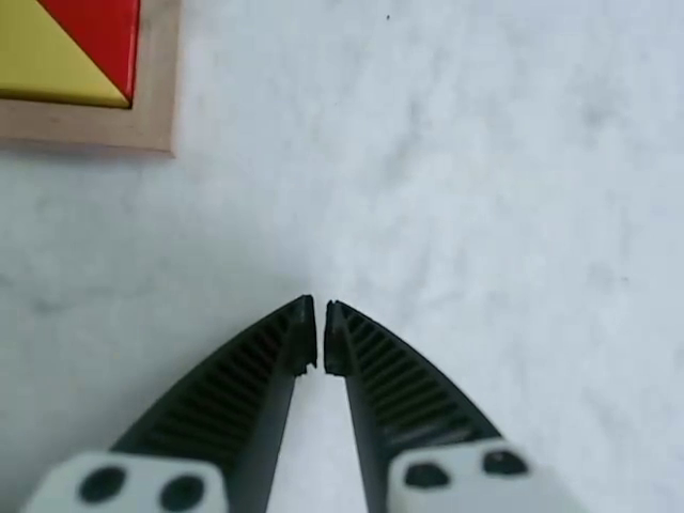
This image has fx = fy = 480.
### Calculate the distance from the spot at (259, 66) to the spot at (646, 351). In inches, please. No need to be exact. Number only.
6

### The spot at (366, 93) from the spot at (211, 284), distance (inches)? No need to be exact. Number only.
3

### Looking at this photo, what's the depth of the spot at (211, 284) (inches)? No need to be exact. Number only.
5

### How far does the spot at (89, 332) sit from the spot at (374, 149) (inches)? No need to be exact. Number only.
4

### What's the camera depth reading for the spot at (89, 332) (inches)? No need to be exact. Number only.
5

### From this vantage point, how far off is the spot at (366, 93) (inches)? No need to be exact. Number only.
6

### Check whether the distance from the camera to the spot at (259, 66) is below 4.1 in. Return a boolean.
false

